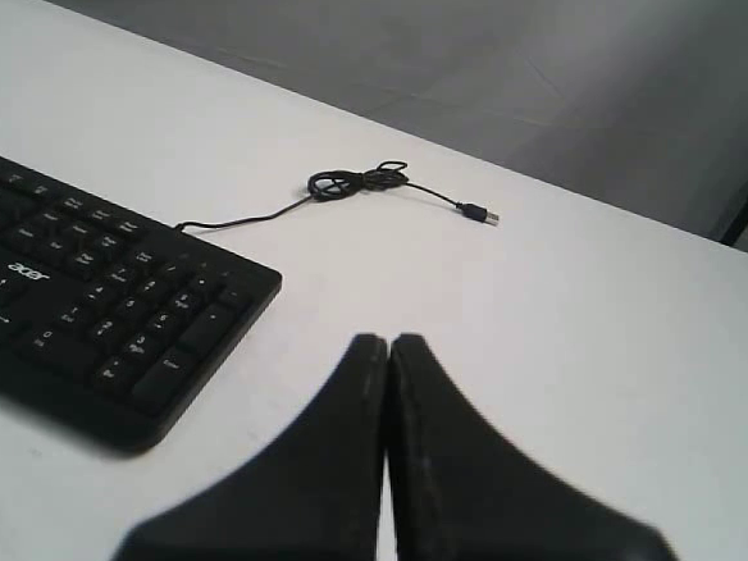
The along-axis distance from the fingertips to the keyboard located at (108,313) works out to 19.5 centimeters.
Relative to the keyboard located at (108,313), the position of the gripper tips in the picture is lower.
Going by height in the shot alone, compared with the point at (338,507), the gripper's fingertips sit higher.
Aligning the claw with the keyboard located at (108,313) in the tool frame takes 14.0 centimeters left and 7.9 centimeters down.
